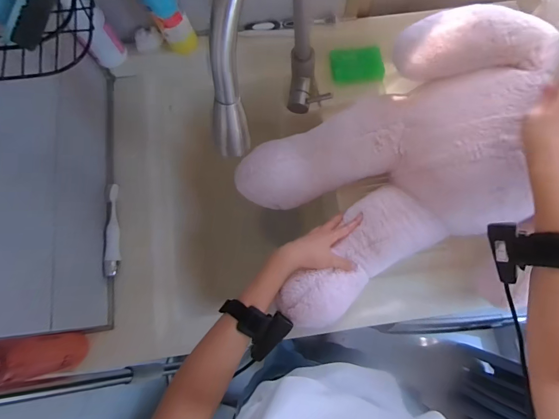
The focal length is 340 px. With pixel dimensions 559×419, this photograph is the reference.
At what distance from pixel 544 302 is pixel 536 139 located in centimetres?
18.1

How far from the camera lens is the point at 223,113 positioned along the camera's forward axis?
16.99 inches

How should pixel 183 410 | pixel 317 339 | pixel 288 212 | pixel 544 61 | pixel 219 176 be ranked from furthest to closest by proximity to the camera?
1. pixel 317 339
2. pixel 288 212
3. pixel 219 176
4. pixel 544 61
5. pixel 183 410

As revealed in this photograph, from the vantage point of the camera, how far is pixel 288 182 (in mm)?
623

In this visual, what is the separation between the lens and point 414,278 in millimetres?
698

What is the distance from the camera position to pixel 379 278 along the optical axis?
714 mm

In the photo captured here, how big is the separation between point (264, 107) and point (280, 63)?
0.11m

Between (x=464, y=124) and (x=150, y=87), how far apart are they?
618 mm

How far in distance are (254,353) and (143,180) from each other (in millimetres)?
395

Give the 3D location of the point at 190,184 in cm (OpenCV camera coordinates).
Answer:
(-20.6, -5.9, 81.0)

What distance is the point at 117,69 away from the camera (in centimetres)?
75.0

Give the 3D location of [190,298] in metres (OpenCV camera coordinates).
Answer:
(-0.174, 0.176, 0.681)

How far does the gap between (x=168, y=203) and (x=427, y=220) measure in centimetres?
48.1

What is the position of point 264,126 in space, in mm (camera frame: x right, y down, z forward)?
(-38, -219, 904)

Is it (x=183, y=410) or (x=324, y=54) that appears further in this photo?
(x=324, y=54)

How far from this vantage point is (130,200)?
0.67m

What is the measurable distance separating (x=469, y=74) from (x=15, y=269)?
2.157 ft

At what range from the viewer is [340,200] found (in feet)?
2.25

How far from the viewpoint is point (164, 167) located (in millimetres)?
693

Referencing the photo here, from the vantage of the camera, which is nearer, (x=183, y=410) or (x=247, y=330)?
(x=183, y=410)

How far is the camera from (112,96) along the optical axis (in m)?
0.74

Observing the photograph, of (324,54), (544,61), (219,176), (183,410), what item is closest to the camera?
(183,410)
